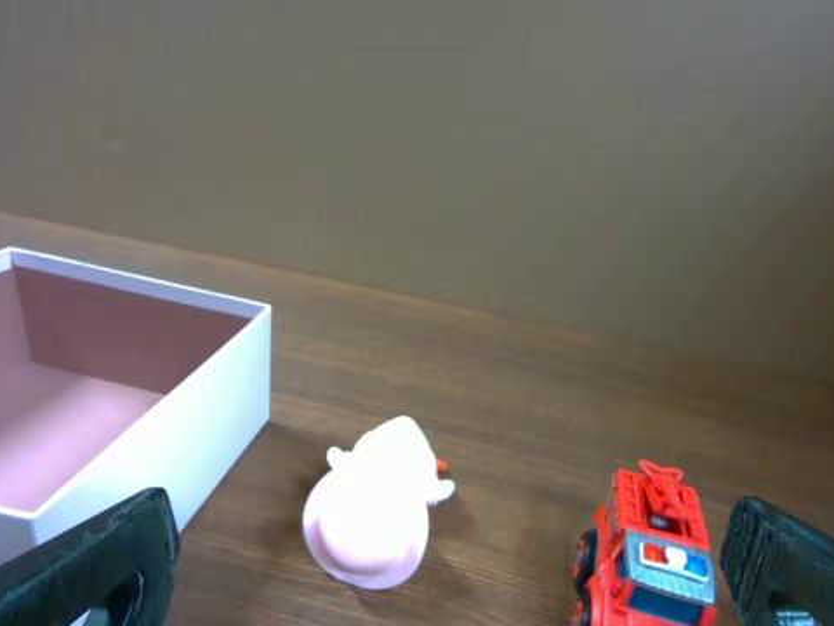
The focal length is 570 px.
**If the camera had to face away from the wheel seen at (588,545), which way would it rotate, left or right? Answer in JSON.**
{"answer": "left"}

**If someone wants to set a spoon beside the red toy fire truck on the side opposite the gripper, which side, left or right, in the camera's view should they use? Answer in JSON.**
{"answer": "right"}

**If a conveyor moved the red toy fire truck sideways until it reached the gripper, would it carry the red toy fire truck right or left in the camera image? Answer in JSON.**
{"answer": "left"}

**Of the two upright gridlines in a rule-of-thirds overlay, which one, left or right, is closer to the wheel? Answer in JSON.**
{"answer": "right"}

